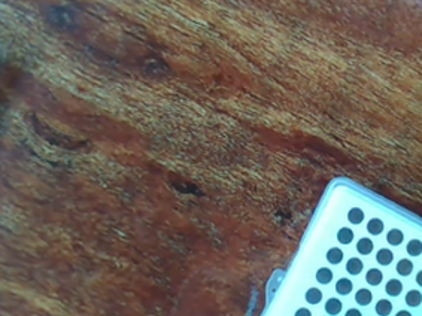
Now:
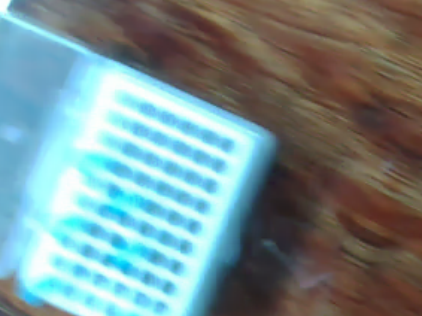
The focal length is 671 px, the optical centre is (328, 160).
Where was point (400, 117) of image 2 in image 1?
[90, 17]
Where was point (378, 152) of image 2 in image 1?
[67, 52]
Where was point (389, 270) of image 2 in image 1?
[78, 171]
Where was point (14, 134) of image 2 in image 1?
out of view
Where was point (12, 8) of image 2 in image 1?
out of view
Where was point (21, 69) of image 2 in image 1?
out of view
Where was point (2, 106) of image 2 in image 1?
out of view
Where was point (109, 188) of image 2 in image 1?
out of view
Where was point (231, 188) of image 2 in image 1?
out of view
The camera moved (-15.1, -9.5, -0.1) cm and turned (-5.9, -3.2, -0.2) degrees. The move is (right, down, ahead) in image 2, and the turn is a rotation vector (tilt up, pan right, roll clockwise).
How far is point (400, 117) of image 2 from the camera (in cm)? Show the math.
Match in image 1: (90, 17)
Lens distortion: small
With the camera's turn undone = (90, 17) rotated by (5.9, 3.2, 0.2) degrees = (126, -55)
Shift in x = 126 - 400 = -274 px
Pixels from centre = 126 - 328 = -202 px
Depth = (focal length · move right - pixels from centre · move ahead) / shift = (671 · (-15.1) - (-202) · (-0.1)) / (-274) = (-10132.1 - 20.2) / (-274) = -10152.3 / (-274) = 37.1 cm
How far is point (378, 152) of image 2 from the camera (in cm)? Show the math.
Match in image 1: (67, 52)
Lens distortion: small
With the camera's turn undone = (67, 52) rotated by (5.9, 3.2, 0.2) degrees = (105, -18)
Shift in x = 105 - 378 = -273 px
Pixels from centre = 105 - 328 = -223 px
Depth = (focal length · move right - pixels from centre · move ahead) / shift = (671 · (-15.1) - (-223) · (-0.1)) / (-273) = (-10132.1 - 22.3) / (-273) = -10154.4 / (-273) = 37.2 cm
